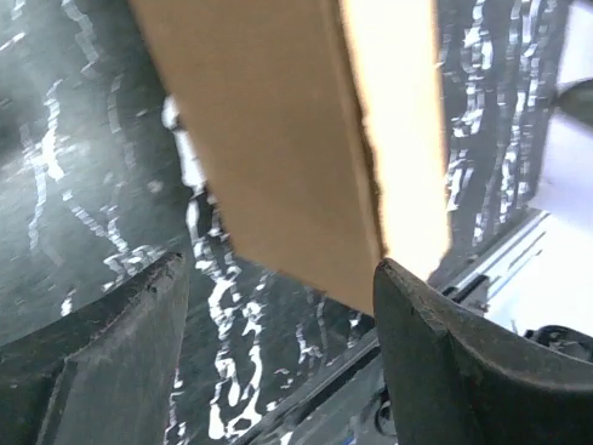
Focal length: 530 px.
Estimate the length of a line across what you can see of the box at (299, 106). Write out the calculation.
Real span ~ 10.2 cm
Endpoints: (181, 114), (441, 97)
Span in pixels = sqrt((441 - 181)**2 + (114 - 97)**2) = 261 px
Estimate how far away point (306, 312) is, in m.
0.336
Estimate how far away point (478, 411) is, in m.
0.067
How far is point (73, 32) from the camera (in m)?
0.180
